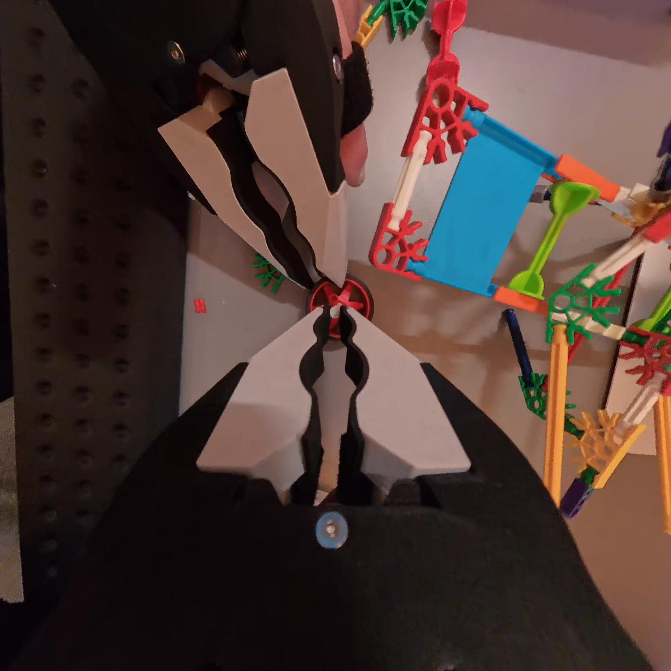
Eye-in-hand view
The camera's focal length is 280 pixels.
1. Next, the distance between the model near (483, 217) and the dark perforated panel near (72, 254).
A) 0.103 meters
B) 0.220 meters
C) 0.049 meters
B
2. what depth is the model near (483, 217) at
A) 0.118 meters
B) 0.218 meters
A
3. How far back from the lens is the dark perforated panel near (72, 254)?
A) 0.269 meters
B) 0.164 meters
B
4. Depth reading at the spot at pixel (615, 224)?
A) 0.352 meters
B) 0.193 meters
B
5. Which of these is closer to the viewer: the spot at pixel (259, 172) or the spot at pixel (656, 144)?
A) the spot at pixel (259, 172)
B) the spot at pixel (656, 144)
A
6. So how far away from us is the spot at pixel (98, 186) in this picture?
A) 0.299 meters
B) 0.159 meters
B
